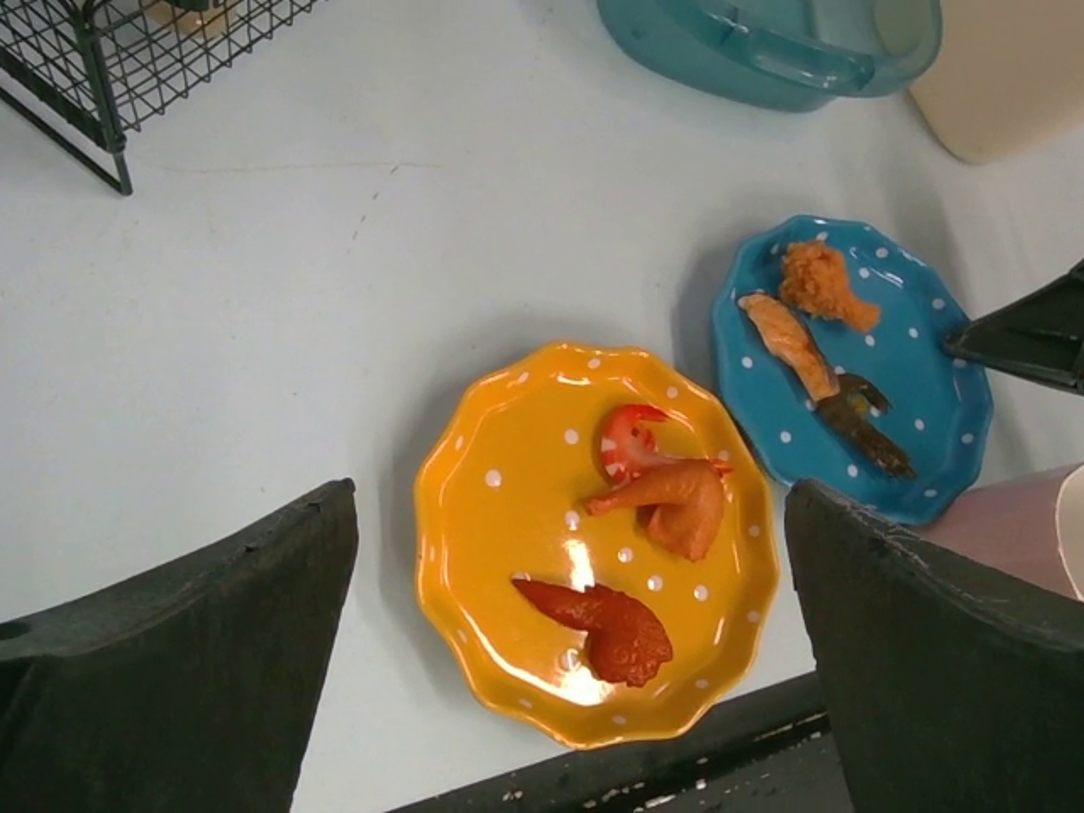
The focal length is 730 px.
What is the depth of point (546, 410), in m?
0.376
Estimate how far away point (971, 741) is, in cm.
8.0
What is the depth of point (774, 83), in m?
0.463
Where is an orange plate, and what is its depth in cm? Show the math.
Pixel: (510, 475)
Endpoints: (597, 349), (597, 746)
Size in pixels = 746 - 349 = 397 px
True size: about 19.3 cm
Distance from the camera = focal length * true size / size in pixels = 730 * 19.3 / 397 = 35.5 cm
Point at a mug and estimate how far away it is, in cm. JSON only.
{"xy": [1054, 525], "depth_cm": 36.2}
